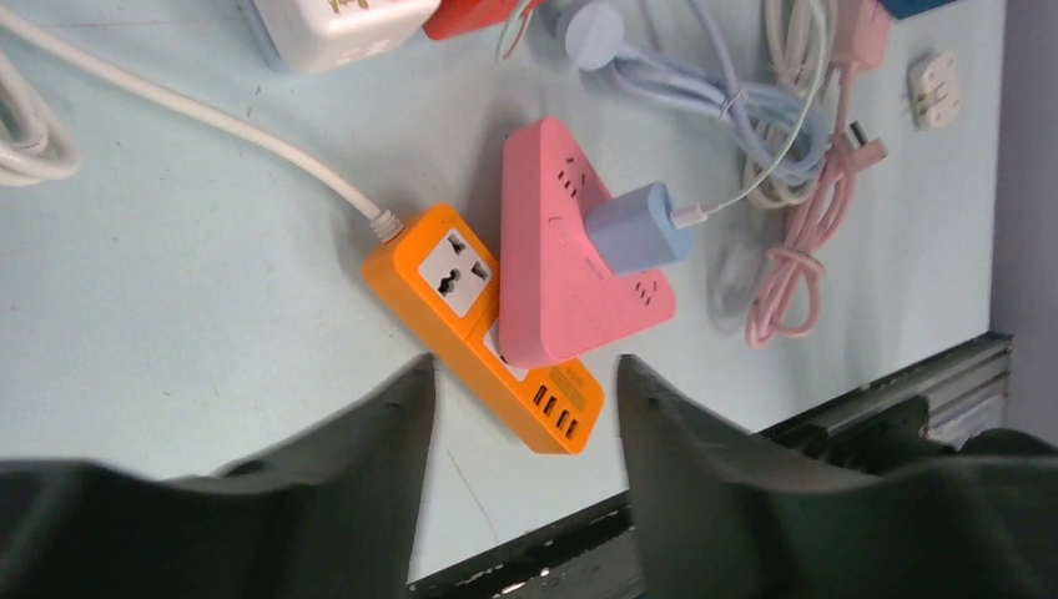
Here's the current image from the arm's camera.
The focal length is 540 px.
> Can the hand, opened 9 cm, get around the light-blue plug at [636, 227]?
yes
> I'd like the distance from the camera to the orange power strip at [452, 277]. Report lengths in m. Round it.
I'd estimate 0.27 m.
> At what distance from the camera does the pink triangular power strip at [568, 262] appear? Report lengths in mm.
Close to 281 mm.
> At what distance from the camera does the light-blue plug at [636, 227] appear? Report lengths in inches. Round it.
The light-blue plug at [636, 227] sits about 11 in away.
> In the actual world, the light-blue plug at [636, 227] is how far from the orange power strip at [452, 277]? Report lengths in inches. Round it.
The distance is about 4 in.
